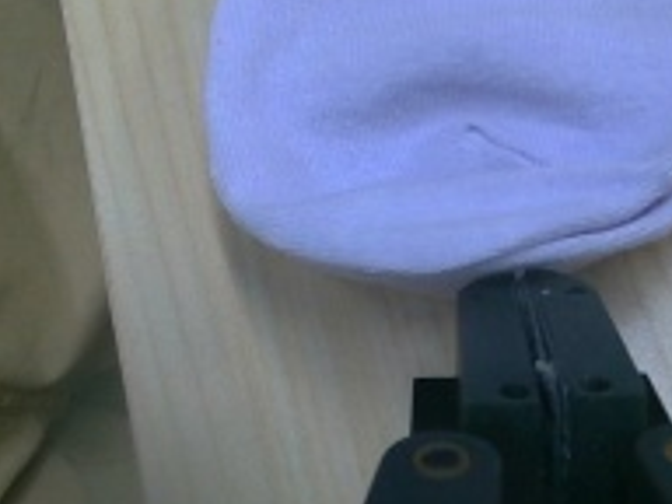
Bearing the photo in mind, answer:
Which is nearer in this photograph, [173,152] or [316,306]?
[316,306]

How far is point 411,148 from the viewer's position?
12.1 centimetres

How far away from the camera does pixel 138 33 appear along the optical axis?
164 millimetres

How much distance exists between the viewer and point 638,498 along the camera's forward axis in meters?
0.061

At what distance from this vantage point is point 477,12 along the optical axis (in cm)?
12.9

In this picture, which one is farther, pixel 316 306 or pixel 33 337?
pixel 33 337

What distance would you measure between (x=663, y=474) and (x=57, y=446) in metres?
0.226

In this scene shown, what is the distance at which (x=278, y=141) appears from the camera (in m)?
0.126

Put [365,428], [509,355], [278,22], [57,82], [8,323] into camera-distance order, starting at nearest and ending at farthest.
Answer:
[509,355] → [365,428] → [278,22] → [8,323] → [57,82]

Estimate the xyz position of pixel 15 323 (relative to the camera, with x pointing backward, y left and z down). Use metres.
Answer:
(-0.244, 0.094, 0.022)

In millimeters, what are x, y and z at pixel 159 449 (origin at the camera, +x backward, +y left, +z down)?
(-122, 27, 31)

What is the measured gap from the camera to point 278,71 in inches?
5.21

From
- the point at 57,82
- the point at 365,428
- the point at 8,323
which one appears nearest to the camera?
the point at 365,428

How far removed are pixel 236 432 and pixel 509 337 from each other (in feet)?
0.188

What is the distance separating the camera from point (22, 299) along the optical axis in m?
0.247

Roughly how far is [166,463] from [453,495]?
72 mm

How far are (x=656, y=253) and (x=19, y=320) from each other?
194 mm

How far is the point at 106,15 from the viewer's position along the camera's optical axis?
0.168 meters

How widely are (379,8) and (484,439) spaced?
3.46 inches

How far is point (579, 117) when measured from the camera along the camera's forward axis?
0.115 meters

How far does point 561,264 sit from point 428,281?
18 millimetres

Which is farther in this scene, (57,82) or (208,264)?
(57,82)

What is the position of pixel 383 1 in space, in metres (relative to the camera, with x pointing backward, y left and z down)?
(-0.135, -0.009, -0.043)
